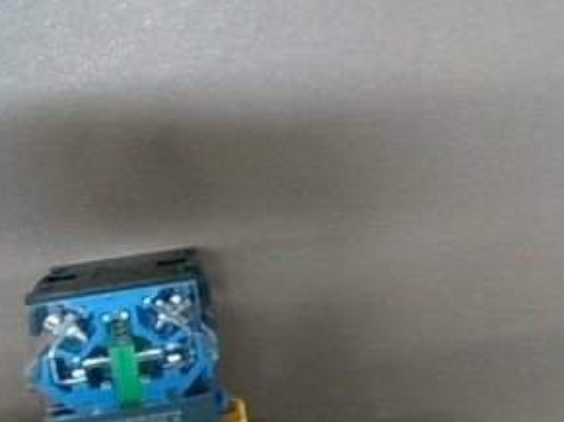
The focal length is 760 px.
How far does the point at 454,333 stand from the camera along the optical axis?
0.183 m

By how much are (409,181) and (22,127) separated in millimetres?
87

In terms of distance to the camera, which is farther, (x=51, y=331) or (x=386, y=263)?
(x=386, y=263)

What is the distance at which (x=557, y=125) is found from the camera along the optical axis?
177mm

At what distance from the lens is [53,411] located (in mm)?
145

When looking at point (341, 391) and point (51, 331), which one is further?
point (341, 391)

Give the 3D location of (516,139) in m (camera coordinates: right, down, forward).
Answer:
(0.055, -0.017, 0.177)

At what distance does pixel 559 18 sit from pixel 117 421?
13.0 centimetres

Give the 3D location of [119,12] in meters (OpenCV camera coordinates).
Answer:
(-0.035, -0.042, 0.159)

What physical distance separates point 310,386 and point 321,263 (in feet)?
0.098

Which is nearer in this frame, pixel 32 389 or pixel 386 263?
pixel 32 389

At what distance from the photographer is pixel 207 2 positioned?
16.1cm

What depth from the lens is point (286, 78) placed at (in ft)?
0.547

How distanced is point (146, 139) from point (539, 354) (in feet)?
0.357

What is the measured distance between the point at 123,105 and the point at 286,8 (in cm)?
4.1

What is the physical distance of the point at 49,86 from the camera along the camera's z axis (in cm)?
16.0

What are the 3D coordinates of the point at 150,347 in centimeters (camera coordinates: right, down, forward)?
(-2.5, 2.6, 14.4)

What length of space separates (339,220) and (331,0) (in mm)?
49

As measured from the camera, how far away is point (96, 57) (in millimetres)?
160

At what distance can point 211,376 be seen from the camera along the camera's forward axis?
14.7 cm

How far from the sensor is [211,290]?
0.173m
